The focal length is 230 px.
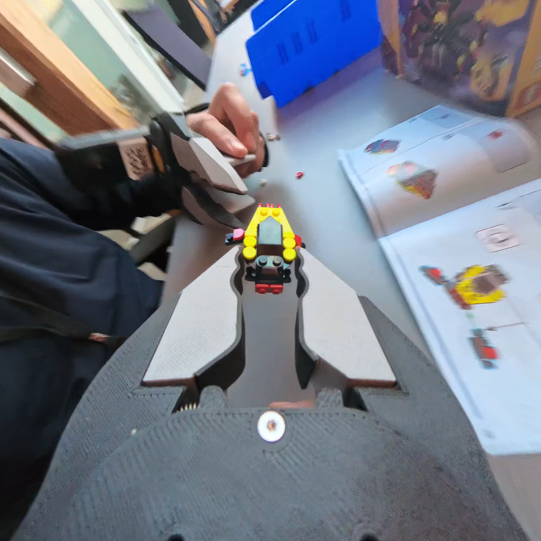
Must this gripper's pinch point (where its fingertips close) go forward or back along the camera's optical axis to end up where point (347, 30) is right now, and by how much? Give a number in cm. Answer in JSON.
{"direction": "forward", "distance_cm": 16.6}

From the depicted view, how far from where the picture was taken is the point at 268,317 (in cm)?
20.0

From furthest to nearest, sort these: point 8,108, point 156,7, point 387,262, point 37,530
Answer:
point 156,7
point 8,108
point 387,262
point 37,530

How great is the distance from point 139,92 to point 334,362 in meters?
5.31

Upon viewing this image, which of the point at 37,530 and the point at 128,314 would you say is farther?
the point at 128,314

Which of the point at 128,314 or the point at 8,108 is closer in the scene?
the point at 128,314

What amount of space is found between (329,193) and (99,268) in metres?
0.34

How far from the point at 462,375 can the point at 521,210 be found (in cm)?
11.0

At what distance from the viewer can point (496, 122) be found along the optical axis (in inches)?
6.32

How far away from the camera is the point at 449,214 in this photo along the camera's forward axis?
0.535ft

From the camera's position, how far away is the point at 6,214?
270 millimetres

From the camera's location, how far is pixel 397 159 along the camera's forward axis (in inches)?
7.45

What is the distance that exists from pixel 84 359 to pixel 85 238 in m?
0.18

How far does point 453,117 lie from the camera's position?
0.632ft

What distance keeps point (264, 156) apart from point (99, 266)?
285 millimetres

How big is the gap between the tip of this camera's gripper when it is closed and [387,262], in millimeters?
91

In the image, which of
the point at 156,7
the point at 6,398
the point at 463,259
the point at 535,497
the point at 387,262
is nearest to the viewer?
the point at 535,497

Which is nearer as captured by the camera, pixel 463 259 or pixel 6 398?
pixel 463 259

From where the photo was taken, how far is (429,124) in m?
0.20

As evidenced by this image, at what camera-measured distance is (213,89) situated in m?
0.74

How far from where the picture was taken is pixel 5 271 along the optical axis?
0.818 feet

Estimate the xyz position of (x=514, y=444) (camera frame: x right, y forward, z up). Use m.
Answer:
(0.108, 0.100, -0.077)

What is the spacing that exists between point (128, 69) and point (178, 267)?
16.262ft

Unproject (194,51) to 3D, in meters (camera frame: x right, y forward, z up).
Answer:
(-0.334, 1.003, 0.968)

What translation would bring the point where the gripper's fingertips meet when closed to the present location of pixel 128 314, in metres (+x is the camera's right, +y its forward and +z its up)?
(-0.203, 0.172, -0.077)

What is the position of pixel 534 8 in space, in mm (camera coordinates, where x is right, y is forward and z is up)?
(150, 129, 149)

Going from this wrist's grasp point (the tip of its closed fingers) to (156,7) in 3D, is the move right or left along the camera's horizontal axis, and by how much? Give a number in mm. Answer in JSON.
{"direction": "left", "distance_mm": 471}
